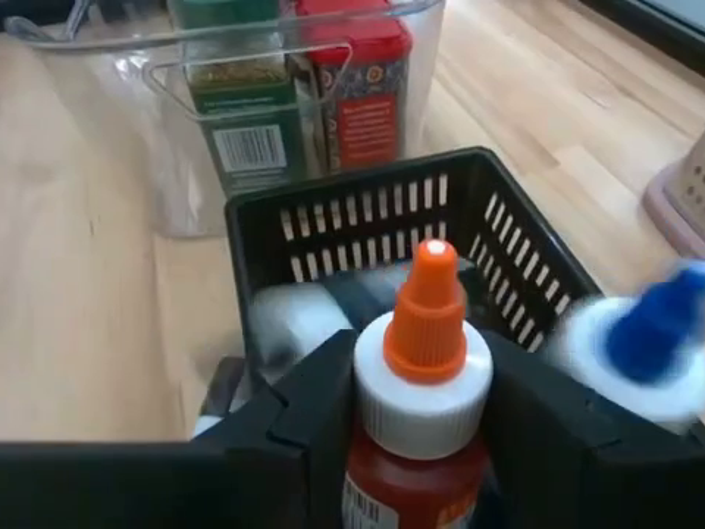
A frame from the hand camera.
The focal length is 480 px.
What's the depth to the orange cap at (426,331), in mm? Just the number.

80

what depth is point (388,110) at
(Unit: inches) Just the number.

8.9

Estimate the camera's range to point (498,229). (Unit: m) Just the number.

0.198

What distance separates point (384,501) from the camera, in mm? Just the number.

91

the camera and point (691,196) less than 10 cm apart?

No.

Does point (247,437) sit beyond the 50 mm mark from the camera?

Yes.

